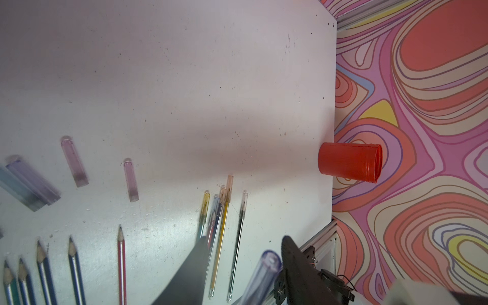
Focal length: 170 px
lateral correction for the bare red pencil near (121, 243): Left.
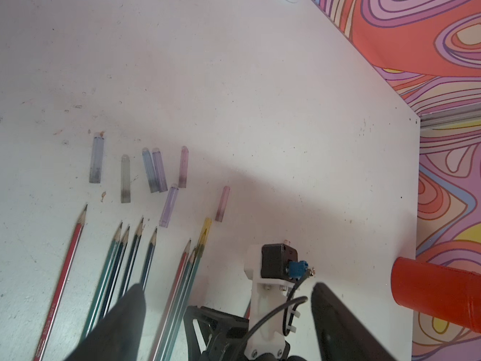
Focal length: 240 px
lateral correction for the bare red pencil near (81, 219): Left.
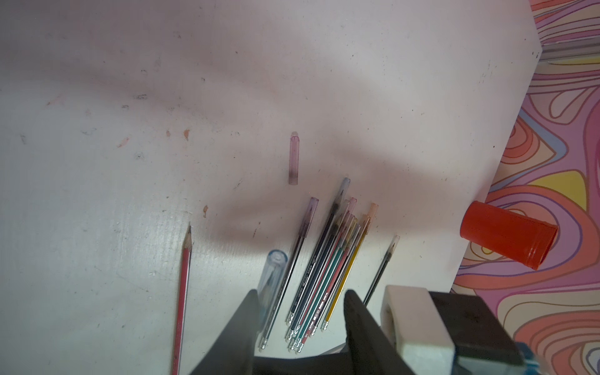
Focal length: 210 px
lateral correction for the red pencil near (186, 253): Left.
